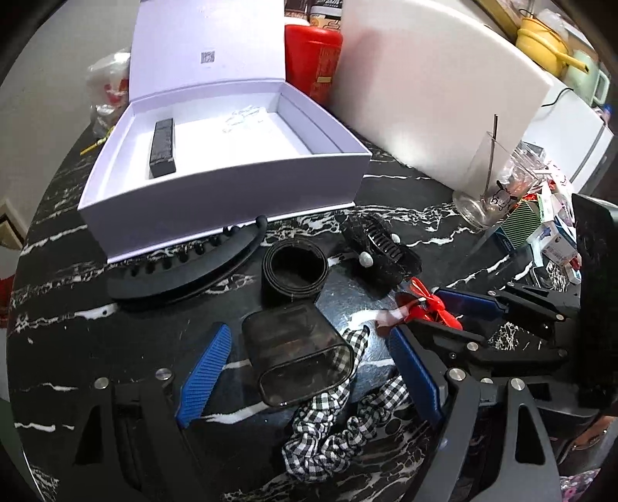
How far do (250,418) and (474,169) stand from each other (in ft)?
1.050

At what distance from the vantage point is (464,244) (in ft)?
0.739

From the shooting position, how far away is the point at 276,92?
0.280 metres

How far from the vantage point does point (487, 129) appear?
7.85 inches

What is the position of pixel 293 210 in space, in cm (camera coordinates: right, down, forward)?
(-1.2, -4.2, 19.2)

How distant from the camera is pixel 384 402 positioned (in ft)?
0.342

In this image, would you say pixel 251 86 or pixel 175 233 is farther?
pixel 251 86

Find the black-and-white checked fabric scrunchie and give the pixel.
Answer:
(340, 421)

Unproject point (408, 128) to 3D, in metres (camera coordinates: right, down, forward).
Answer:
(0.134, -0.178, 0.262)

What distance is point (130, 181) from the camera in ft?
0.602

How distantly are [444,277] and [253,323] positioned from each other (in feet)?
0.564

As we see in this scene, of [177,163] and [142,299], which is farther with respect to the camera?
[177,163]

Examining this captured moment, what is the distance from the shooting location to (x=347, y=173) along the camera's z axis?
17.8 cm

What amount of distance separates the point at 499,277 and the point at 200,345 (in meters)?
0.296

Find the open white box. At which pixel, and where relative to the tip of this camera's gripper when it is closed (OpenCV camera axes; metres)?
(216, 193), offset (-0.060, -0.079, 0.013)

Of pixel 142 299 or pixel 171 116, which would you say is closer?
pixel 142 299

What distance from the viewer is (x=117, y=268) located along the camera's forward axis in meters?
0.136

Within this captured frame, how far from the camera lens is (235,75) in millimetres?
237

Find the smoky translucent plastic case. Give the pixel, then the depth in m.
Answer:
(297, 355), 0.096 m

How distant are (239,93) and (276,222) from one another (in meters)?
0.225
